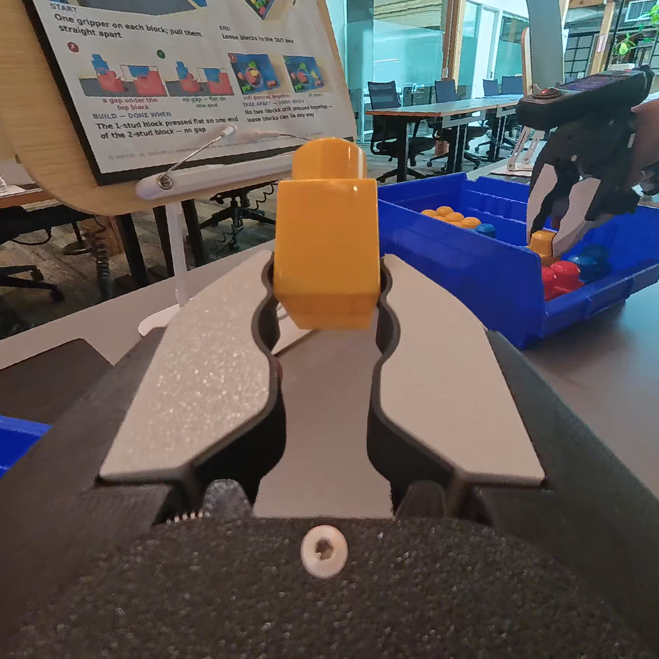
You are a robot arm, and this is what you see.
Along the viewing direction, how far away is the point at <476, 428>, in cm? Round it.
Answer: 7 centimeters.
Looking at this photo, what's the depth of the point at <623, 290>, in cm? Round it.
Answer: 38 centimeters.
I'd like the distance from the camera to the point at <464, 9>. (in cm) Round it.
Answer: 445 centimeters.
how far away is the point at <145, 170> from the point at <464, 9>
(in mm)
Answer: 6065 millimeters.
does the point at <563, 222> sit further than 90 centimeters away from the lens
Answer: No.
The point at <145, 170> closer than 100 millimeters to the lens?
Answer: No.
